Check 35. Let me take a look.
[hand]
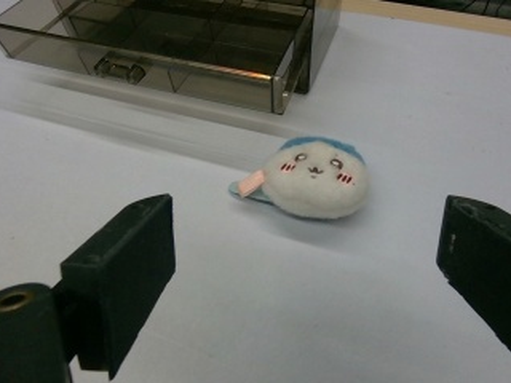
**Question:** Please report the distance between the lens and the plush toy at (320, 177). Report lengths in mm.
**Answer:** about 190 millimeters

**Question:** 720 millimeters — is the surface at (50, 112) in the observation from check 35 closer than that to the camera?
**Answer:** yes

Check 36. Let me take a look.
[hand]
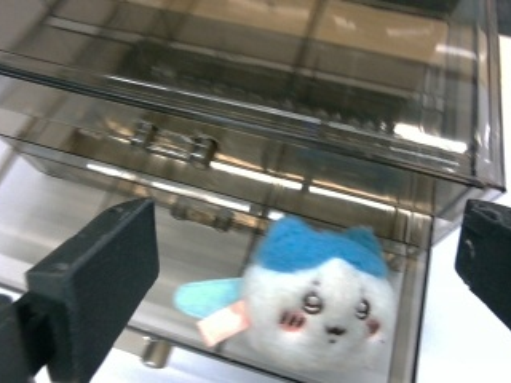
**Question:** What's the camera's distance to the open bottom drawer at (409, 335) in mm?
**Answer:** about 132 millimeters

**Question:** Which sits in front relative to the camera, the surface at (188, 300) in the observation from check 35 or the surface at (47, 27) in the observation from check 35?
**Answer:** the surface at (188, 300) in the observation from check 35

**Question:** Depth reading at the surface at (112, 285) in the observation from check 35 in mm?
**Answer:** about 69 millimeters

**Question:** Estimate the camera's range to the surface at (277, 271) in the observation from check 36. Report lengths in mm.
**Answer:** about 126 millimeters

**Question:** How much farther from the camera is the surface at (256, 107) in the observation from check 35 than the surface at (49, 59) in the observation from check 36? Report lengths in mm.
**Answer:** 88 millimeters

